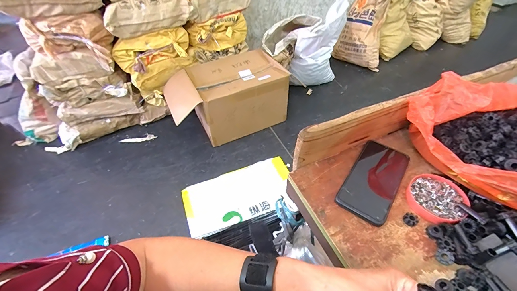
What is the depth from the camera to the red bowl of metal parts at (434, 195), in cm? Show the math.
Opposite edges: (406, 199), (468, 199)
Physical size across the view ≈ 9.8 cm
Size in pixels = 468 − 406 = 62 px
Focal length ≈ 240 px
Distance from the camera = focal length × physical size / size in pixels = 240 × 9.8 / 62 = 37.9 cm
